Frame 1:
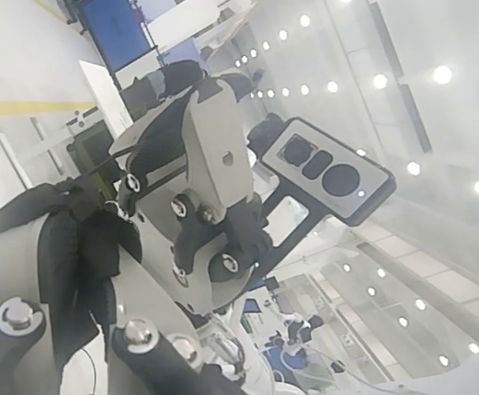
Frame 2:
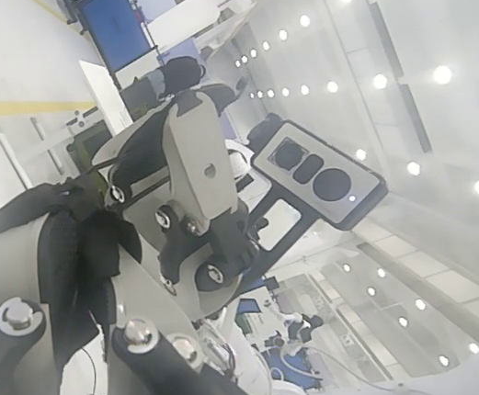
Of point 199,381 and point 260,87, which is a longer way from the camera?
point 260,87
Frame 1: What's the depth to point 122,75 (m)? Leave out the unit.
6.04
